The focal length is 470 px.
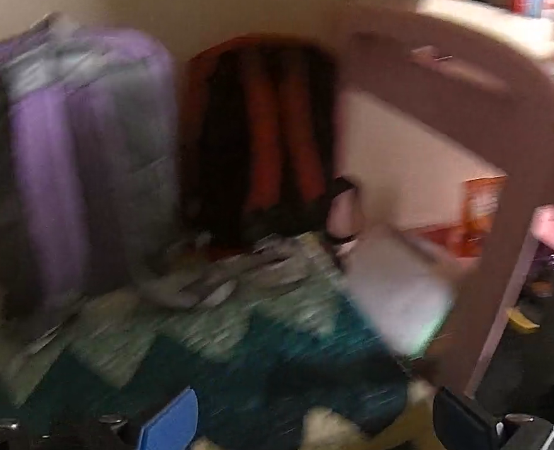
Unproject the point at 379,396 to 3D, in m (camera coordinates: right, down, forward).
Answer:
(0.132, 0.221, 0.574)

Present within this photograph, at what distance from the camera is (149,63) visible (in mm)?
573

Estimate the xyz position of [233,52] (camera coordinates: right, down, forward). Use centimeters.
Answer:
(-7.3, -28.0, 72.8)

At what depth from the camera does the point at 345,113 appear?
0.840 metres

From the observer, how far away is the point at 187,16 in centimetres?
71.8

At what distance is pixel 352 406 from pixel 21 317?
0.485 meters

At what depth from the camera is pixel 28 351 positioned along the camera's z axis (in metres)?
0.609

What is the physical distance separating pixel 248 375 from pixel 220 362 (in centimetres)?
4.6

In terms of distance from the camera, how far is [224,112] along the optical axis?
747 mm

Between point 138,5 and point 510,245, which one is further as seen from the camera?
point 138,5

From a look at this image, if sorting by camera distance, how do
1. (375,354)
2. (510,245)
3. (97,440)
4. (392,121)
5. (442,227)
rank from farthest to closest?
(442,227) → (392,121) → (375,354) → (510,245) → (97,440)

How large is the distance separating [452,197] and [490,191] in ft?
0.423

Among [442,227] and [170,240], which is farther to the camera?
[442,227]

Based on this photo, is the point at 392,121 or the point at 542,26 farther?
the point at 392,121

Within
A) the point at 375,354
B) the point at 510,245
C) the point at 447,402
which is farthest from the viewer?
the point at 375,354

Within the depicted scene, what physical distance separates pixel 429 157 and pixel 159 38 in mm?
653

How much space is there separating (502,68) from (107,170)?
477mm

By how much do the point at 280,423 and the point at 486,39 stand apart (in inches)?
20.53

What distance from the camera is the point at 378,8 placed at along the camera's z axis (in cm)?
65.8

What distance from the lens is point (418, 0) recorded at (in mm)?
629

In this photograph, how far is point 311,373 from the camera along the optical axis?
0.610m

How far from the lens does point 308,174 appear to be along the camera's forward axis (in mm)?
811

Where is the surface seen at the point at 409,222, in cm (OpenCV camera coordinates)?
(32.3, -0.9, 112.5)
